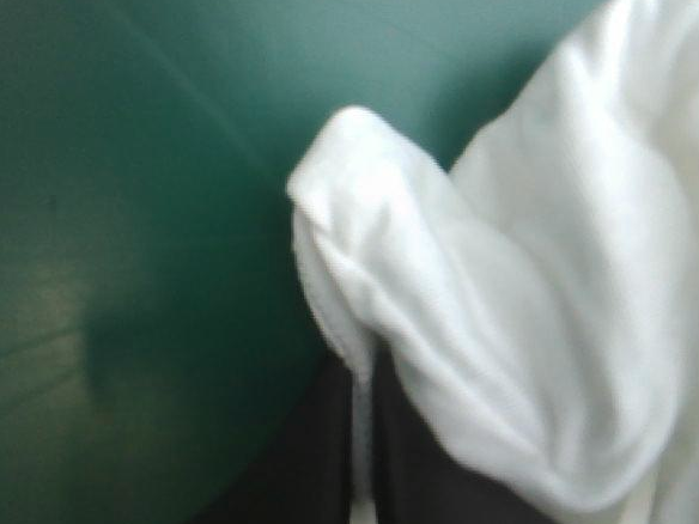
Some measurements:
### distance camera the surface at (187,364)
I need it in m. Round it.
The depth is 0.12 m.

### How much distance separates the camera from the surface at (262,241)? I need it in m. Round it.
0.11 m, roughly.

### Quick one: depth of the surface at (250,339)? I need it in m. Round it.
About 0.12 m.

